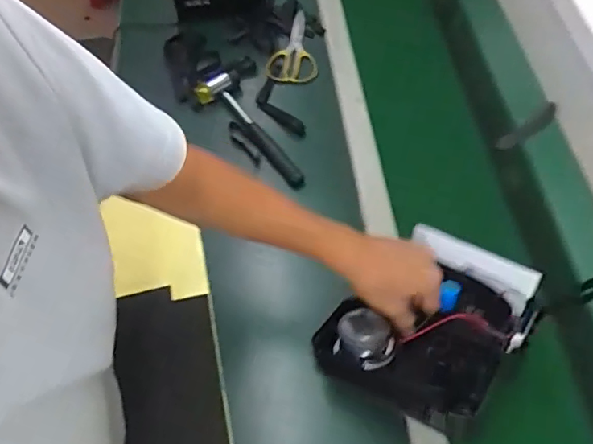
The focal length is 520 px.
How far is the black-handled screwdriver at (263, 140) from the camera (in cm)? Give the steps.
Edges: (221, 96), (303, 187)
Real size across the line of sight ≈ 20.2 cm
Size in pixels = sqrt((303 - 221)^2 + (187 - 96)^2) = 122 px
Distance = focal length * real size / size in pixels = 520 * 20.2 / 122 = 86.1 cm
